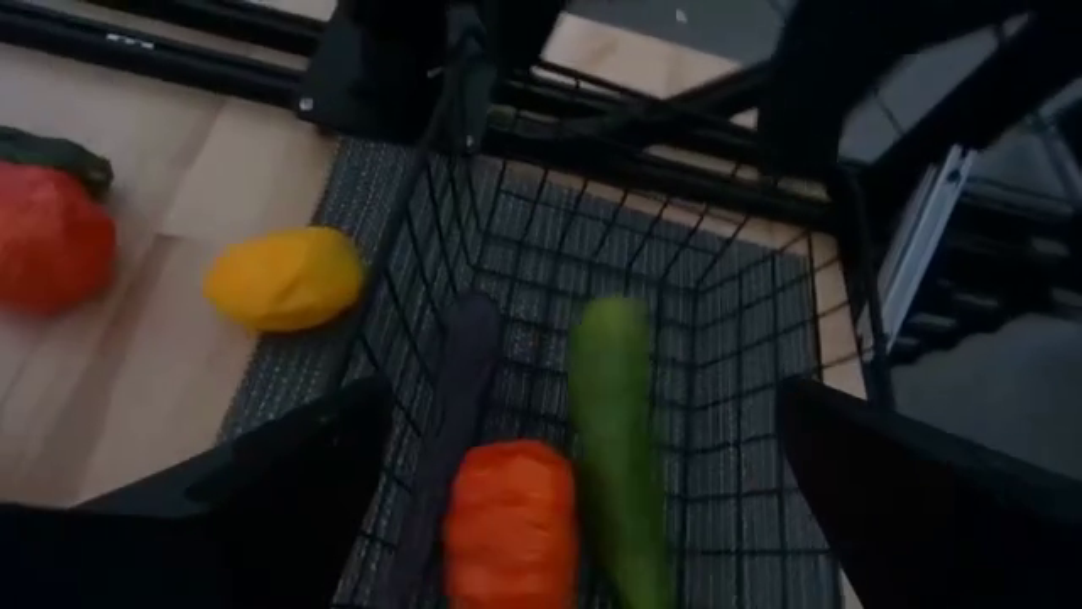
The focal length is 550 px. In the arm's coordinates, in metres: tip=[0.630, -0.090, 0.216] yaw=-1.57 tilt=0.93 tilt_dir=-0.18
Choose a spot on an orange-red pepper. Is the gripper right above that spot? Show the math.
Orange-red pepper: at (511, 525)
Where the gripper would land: (491, 536)
Error right in the image ≈ 0.008 m
Error up in the image ≈ 0.005 m
Image right, in the arm's axes = (cos(yaw), sin(yaw)) = (cos(-1.57), sin(-1.57)) = (0.001, -1.000)
Image up, in the arm's axes = (-sin(yaw), cos(yaw)) = (1.000, 0.001)
Move = error right * image right + error up * image up = 0.008 * (0.001, -1.000) + 0.005 * (1.000, 0.001) = (0.005, -0.008) m
Target = tip + move = (0.630, -0.090) + (0.005, -0.008) = (0.635, -0.098) m
Distance to move = sqrt(0.005^2 + (-0.008)^2) = 0.009 m
Lined up (within 0.02 m)? 0.009 < 0.02, so yes
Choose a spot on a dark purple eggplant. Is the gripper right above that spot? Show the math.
Dark purple eggplant: at (460, 381)
Where the gripper would land: (491, 536)
Error right in the image ≈ -0.015 m
Error up in the image ≈ 0.094 m
Image right, in the arm's axes = (cos(yaw), sin(yaw)) = (cos(-1.57), sin(-1.57)) = (0.001, -1.000)
Image up, in the arm's axes = (-sin(yaw), cos(yaw)) = (1.000, 0.001)
Move = error right * image right + error up * image up = -0.015 * (0.001, -1.000) + 0.094 * (1.000, 0.001) = (0.094, 0.015) m
Target = tip + move = (0.630, -0.090) + (0.094, 0.015) = (0.724, -0.075) m
Distance to move = sqrt(0.094^2 + 0.015^2) = 0.095 m
Lined up (within 0.02 m)? 0.095 >= 0.02, so no
